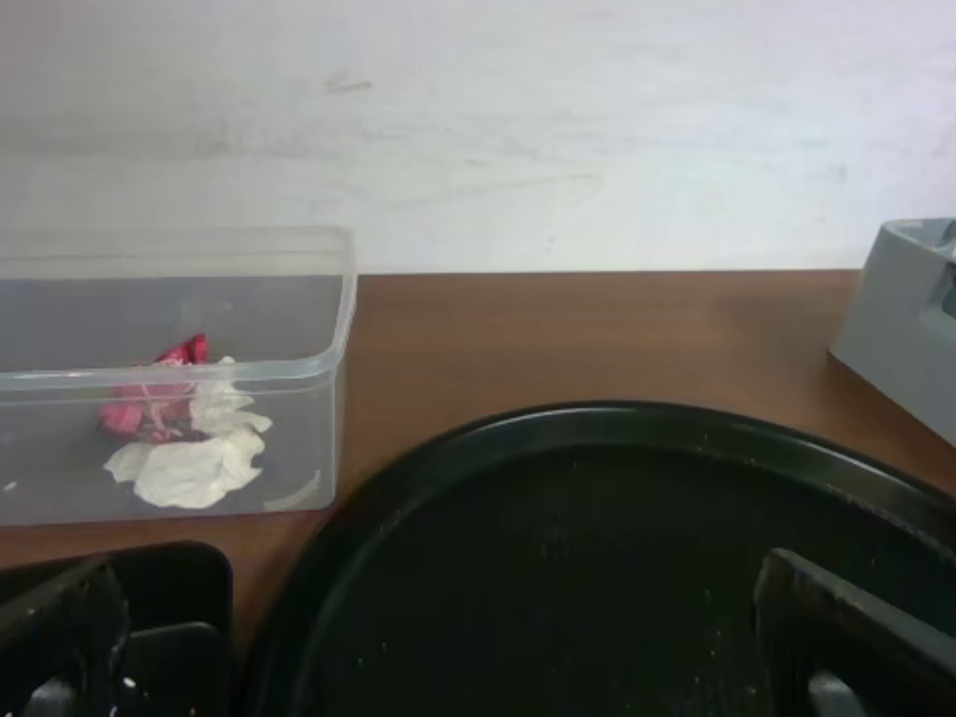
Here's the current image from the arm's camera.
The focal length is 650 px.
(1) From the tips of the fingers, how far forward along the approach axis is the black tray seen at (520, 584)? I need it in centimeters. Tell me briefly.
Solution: Estimated 15.2 centimetres.
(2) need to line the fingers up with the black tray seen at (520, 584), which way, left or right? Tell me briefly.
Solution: That's right.
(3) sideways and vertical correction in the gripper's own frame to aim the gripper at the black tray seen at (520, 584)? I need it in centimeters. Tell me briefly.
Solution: Go 3.5 centimetres to the right and 15.2 centimetres down.
